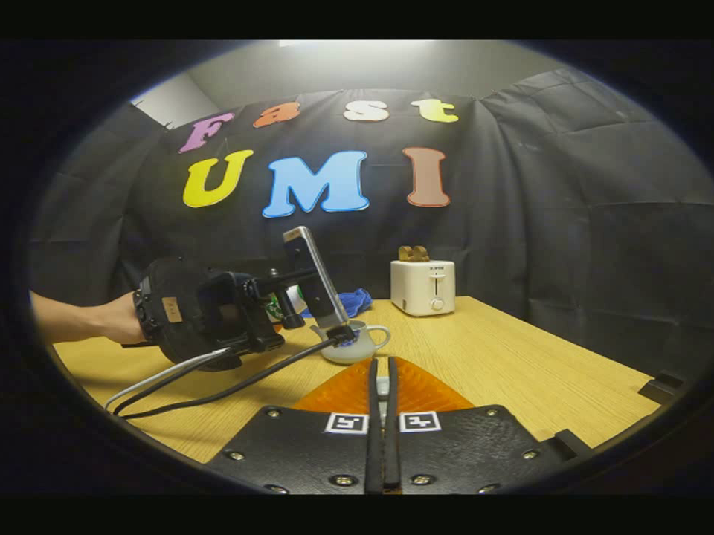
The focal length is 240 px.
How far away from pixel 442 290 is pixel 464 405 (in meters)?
0.47

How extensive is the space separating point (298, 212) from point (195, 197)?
18.47 inches

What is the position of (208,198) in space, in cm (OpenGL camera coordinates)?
(-59.0, 31.5, -76.6)

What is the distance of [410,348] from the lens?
0.35m

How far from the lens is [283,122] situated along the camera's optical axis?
79.6 cm

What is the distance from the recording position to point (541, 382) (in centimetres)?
17.7

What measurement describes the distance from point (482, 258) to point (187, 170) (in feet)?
4.02

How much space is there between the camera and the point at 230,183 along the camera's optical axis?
2.546ft

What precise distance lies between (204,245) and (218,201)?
0.20 meters

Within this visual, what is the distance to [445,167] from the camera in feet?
2.41

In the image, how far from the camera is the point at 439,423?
5.8 centimetres

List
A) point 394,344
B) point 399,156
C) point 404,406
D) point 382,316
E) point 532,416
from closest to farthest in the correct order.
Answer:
point 404,406 → point 532,416 → point 394,344 → point 382,316 → point 399,156

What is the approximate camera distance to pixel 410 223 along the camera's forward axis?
745 mm

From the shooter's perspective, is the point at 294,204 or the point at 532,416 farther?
the point at 294,204

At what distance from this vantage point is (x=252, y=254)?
0.78 meters

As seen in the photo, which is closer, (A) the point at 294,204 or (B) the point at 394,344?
(B) the point at 394,344

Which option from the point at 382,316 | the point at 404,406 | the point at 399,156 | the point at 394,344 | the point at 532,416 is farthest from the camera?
the point at 399,156

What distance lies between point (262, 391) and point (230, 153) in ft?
3.29

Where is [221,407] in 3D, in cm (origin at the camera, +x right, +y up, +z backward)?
(-14.6, -16.5, -17.6)

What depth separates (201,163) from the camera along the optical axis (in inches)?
29.66

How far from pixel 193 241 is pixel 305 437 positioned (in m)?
0.95

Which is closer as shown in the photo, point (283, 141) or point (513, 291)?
point (513, 291)

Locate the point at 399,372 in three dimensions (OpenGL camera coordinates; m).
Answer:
(0.022, -0.063, -0.112)
